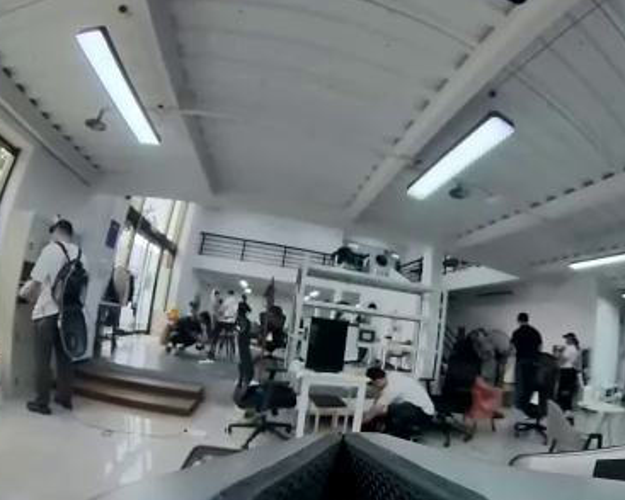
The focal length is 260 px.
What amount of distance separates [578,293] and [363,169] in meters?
5.042

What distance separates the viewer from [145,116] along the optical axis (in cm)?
176.6

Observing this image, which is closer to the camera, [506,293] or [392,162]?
[392,162]

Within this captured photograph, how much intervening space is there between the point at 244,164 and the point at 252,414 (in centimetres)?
284.7

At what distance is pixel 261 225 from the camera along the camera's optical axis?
202.50 inches

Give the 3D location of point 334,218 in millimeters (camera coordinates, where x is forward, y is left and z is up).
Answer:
(3708, -310, 452)

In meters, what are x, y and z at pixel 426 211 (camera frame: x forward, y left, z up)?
(3.298, -1.499, 0.552)

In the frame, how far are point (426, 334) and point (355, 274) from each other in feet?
5.101

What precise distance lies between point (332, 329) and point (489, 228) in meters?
2.738

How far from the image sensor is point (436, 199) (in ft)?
9.827

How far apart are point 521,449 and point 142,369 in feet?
15.560

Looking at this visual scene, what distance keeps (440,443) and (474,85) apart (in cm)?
315.1

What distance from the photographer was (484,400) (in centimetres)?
229.5

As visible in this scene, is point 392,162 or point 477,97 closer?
point 477,97

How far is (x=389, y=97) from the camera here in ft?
6.078

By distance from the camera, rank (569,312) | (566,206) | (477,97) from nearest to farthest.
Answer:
(477,97)
(566,206)
(569,312)

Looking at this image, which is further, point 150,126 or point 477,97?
point 150,126

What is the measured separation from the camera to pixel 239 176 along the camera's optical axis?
10.667ft

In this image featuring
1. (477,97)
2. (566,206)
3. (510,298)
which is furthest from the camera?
(510,298)

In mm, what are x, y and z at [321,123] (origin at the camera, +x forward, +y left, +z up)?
(2255, -61, 1124)

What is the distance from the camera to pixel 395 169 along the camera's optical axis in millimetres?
2430

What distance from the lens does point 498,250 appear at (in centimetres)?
378.5

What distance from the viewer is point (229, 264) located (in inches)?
193.94
